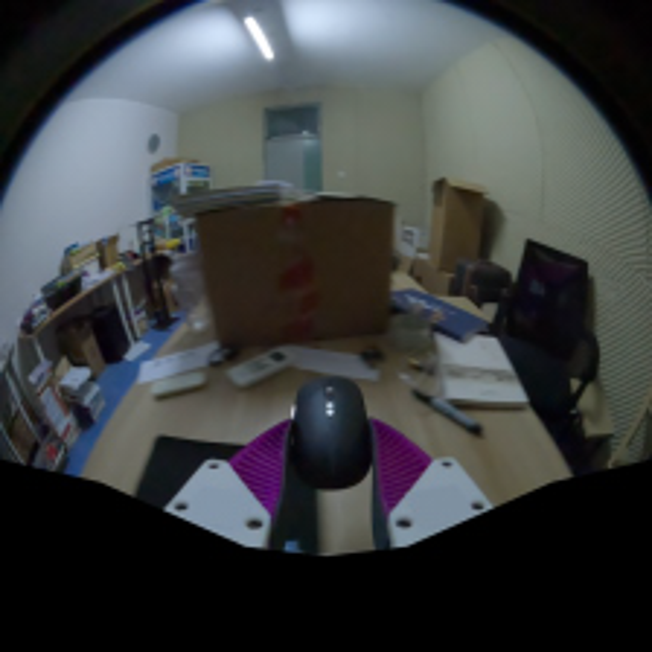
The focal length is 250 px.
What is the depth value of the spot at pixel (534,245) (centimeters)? 94.8
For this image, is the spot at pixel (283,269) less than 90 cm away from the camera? Yes.
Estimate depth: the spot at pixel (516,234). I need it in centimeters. 142.3
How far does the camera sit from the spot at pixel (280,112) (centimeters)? 268.6
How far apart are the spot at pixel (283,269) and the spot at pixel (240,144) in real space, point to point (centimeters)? 374.0
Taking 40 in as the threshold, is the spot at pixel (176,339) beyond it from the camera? No.
